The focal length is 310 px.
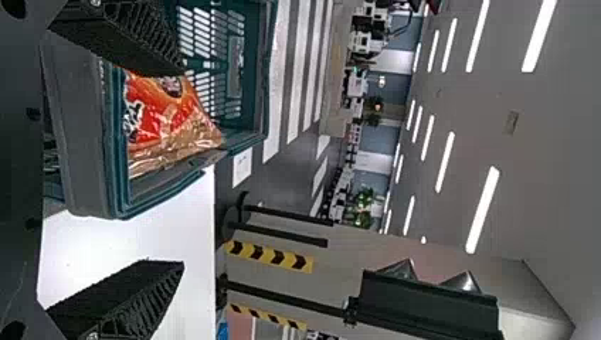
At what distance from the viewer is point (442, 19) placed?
886.6cm

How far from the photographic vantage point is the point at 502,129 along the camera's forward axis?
12.646 ft

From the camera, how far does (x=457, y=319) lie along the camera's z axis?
1626 mm

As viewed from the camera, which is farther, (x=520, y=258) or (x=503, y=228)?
(x=503, y=228)

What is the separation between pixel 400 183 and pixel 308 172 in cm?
602.5

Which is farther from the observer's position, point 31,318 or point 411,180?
point 411,180

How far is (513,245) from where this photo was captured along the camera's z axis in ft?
10.201

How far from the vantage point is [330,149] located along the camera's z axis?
9344mm

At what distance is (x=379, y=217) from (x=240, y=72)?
46.428ft

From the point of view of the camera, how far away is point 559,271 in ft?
7.904

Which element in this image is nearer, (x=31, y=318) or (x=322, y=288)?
(x=31, y=318)

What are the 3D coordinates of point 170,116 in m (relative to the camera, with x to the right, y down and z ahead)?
(-0.124, -0.049, 0.292)

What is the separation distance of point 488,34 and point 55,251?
618.6 centimetres

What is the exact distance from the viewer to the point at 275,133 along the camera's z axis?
3.610 meters

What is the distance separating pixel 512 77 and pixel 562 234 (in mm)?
2238

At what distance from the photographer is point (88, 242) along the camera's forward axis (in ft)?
1.260

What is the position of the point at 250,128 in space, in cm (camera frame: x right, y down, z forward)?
(-7.7, -6.2, 47.1)

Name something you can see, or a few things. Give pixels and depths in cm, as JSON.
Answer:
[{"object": "orange bag", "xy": [166, 112], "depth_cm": 28.8}]
